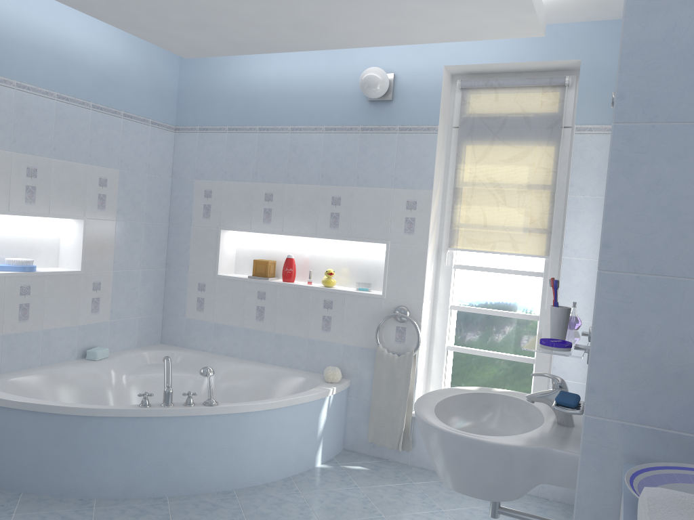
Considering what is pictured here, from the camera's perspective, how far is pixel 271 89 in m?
4.03

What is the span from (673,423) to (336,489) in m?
2.24

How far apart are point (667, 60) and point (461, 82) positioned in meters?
2.40

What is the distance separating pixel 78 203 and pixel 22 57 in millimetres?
870

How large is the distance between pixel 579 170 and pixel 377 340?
1507 millimetres

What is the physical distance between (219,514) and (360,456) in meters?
1.11

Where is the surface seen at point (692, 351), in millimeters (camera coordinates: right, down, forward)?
(742, 195, 1289)

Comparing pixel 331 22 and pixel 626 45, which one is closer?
pixel 626 45

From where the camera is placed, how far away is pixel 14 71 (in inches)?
127

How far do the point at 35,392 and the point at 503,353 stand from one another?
8.89ft

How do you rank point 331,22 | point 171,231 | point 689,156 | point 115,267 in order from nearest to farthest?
1. point 689,156
2. point 331,22
3. point 115,267
4. point 171,231

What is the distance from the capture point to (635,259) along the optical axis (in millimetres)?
1333

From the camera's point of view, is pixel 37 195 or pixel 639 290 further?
pixel 37 195

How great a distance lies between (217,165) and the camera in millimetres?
4220

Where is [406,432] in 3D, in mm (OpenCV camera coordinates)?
(360, 1036, 3610)

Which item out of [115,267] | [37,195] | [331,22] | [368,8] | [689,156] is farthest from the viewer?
[115,267]

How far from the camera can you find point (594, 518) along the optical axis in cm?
137

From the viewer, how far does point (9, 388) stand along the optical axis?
10.6ft

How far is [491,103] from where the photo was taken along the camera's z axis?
359 cm

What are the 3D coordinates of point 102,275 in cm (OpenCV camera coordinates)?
(-158, 10, 389)

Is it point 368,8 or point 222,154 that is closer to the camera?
point 368,8

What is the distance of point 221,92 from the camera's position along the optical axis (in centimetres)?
420

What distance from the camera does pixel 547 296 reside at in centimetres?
346
